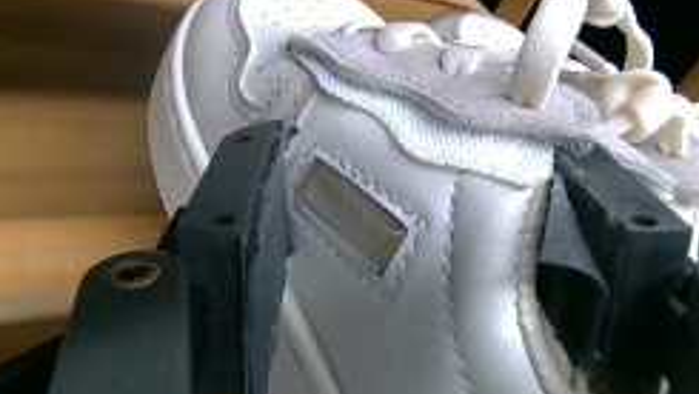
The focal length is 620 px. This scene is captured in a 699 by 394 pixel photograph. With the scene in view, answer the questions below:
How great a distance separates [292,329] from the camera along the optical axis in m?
0.10

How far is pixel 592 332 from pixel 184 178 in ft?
0.26

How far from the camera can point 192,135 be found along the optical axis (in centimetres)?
12.4

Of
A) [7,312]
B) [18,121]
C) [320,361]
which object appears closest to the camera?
[320,361]

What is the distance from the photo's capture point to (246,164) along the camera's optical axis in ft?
0.29

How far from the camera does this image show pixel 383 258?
92mm

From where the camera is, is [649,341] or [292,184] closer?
[649,341]

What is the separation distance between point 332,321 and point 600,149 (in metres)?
0.05

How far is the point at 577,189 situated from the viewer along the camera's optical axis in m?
0.09

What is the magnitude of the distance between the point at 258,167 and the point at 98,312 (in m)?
0.03

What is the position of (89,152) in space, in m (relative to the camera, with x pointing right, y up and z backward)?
(-0.075, 0.013, -0.177)

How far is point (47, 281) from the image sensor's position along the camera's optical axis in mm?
143

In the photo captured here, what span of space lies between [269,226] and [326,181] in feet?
0.05

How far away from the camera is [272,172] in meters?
0.09

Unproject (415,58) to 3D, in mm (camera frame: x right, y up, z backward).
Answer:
(12, 26, -113)

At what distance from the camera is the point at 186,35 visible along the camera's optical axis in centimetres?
14.1

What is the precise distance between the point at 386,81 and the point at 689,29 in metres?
1.17

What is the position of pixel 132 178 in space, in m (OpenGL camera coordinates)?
(-0.062, 0.006, -0.177)

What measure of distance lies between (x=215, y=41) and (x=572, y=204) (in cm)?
8.4

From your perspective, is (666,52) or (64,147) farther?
(666,52)

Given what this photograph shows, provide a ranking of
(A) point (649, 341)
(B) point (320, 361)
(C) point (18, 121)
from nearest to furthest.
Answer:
(A) point (649, 341)
(B) point (320, 361)
(C) point (18, 121)

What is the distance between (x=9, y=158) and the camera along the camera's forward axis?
0.16 m

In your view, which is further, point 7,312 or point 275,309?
point 7,312
